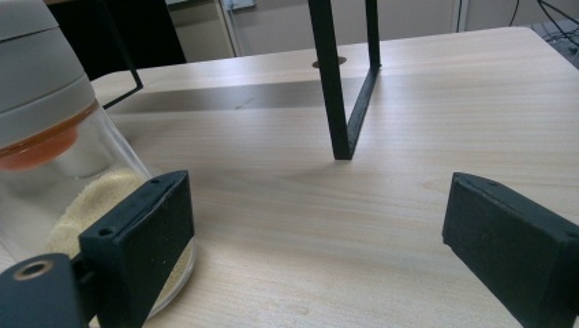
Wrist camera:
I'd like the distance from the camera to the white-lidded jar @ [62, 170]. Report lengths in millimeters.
135 mm.
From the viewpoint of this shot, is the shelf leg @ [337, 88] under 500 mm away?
Yes.
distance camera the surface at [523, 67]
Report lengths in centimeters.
37.1 cm.
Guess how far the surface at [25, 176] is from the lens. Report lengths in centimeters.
13.1 cm.
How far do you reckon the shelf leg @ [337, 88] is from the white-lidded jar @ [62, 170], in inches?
7.7 in.
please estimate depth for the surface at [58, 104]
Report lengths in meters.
0.133 m.
